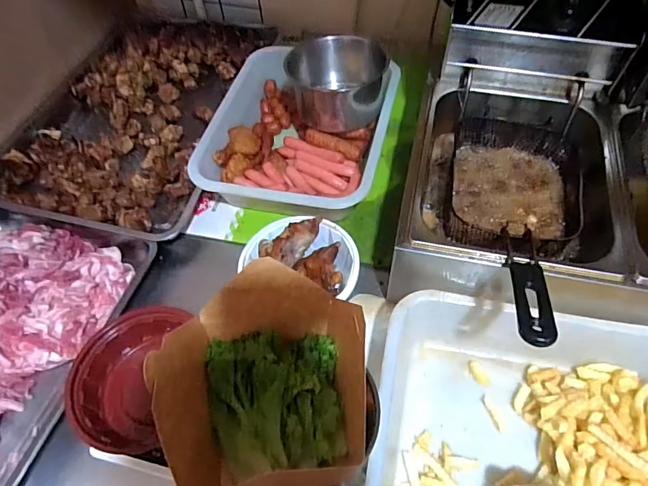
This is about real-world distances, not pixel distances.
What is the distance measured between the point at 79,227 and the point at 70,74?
0.384 meters

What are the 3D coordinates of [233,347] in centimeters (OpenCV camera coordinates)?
(-9.5, 11.3, 46.0)

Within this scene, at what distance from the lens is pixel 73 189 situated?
30.07 inches

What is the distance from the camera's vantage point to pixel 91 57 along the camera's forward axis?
0.943 metres

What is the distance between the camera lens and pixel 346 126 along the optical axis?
760mm

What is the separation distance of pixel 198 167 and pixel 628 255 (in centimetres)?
61.1

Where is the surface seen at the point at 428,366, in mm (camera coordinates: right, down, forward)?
(144, 170, 574)

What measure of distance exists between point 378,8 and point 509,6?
0.380 m

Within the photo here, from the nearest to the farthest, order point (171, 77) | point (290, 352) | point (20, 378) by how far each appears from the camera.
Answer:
point (290, 352)
point (20, 378)
point (171, 77)

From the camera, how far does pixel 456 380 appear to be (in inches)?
22.21

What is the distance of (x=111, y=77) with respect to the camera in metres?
0.915

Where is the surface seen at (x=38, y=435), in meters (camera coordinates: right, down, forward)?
(-0.356, 0.243, 0.547)

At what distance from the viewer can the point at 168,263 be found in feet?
2.284

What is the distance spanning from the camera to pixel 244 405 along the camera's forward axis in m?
0.431

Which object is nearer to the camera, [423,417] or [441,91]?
[423,417]

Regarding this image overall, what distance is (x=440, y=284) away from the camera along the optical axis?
57.9 centimetres

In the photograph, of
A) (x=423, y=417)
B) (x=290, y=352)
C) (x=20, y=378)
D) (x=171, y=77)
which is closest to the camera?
(x=290, y=352)

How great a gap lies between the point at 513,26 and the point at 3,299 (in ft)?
2.687

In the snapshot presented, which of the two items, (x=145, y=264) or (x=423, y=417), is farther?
(x=145, y=264)

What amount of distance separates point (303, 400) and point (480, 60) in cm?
55.5

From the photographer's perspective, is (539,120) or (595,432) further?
(539,120)

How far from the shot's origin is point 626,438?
469mm

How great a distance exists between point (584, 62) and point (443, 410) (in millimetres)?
550
